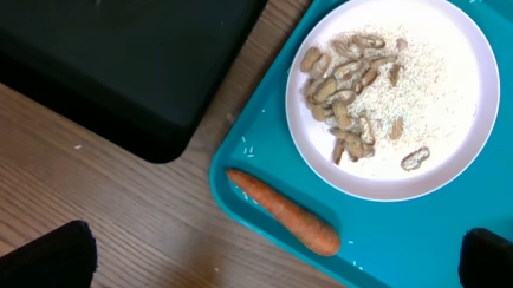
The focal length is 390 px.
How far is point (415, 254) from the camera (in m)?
0.383
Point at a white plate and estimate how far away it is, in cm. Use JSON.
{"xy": [381, 5], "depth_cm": 33.1}
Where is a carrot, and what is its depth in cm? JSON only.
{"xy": [303, 223], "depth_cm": 35.0}
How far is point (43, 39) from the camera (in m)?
0.340
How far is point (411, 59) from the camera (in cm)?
33.9
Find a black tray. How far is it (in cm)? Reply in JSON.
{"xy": [53, 23], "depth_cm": 33.8}
